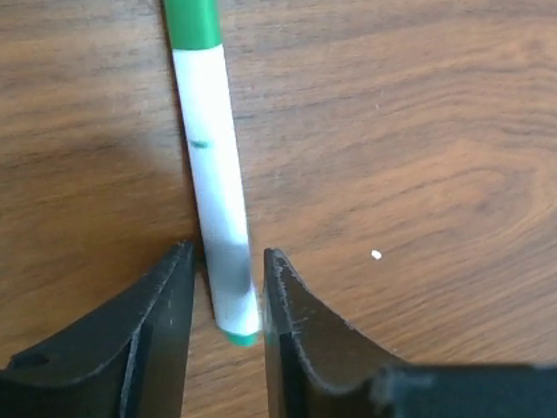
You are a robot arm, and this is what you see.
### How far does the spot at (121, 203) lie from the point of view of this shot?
13.6cm.

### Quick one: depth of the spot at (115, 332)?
8.8cm.

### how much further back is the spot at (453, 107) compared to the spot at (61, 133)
6.0cm.

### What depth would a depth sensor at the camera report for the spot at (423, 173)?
18.7cm.

